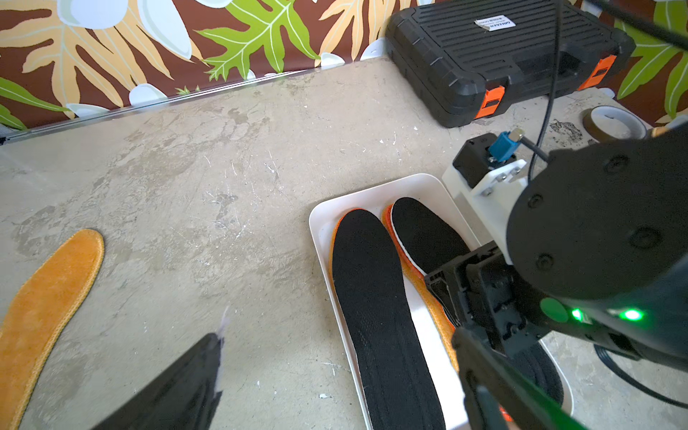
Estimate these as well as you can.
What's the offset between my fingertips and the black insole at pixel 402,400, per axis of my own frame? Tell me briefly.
5.7 centimeters right, 16.3 centimeters down and 6.4 centimeters forward, relative to the hand.
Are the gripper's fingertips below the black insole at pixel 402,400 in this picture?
No.
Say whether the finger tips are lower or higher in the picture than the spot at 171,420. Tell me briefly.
The finger tips are higher in the picture.
